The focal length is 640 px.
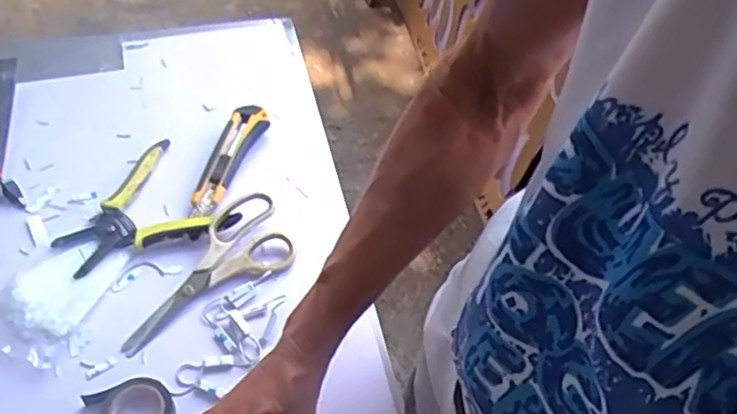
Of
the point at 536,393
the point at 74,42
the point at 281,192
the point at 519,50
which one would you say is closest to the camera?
the point at 536,393

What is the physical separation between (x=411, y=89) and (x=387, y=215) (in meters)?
1.531

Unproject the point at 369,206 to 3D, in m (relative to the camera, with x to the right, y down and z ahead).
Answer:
(0.001, 0.000, 0.455)

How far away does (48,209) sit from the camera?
654 mm

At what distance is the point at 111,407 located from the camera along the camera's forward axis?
1.722 ft

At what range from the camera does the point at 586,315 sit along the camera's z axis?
0.298 metres

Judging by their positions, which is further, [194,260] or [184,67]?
[184,67]

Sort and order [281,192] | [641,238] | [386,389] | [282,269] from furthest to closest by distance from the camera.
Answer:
[281,192] > [282,269] > [386,389] > [641,238]

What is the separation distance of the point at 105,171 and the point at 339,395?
0.356 m

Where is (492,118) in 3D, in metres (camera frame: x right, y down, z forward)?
(0.086, -0.061, 0.445)

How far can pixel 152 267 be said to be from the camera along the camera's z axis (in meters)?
0.618

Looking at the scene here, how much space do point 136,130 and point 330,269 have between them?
14.94 inches

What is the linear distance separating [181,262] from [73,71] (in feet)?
1.072

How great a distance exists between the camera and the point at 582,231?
0.935ft

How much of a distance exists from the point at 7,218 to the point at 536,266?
0.557m

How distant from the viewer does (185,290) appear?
58.9 centimetres

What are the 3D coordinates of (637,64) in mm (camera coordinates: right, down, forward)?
(100, -53, 238)

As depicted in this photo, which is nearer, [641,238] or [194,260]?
[641,238]

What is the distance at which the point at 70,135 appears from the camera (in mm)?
709

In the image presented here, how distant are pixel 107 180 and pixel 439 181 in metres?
0.402

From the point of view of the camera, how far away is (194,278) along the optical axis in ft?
1.940

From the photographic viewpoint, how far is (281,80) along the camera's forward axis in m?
0.778

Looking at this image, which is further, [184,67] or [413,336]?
[184,67]
